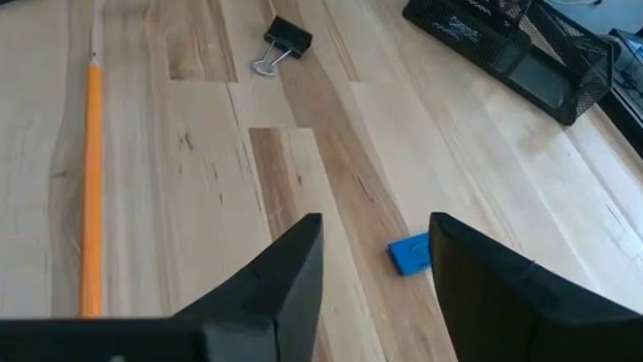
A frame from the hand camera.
Query: After turning this image a quarter turn clockwise, is the binder clip above or below the blue eraser?
Result: Above
Query: Suppose the frame gets spun around a half turn. Would the binder clip then be to the left or right of the blue eraser?
Result: Right
Query: If you slide a card upward over the picture from the bottom, which of the blue eraser or the binder clip disappears sooner?
Result: The blue eraser
Query: Moving your eyes downward from the top of the picture, which do you hit first: the binder clip or the blue eraser?
Result: The binder clip
